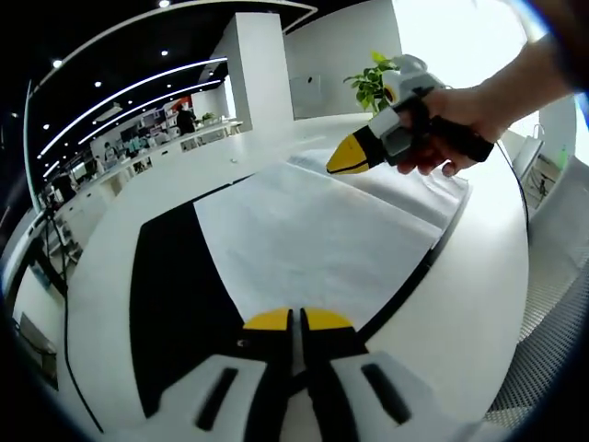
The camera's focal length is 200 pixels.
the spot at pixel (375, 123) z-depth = 16.3 cm.
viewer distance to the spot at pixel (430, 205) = 18.4 cm.
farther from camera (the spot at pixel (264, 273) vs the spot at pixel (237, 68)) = The spot at pixel (237, 68).
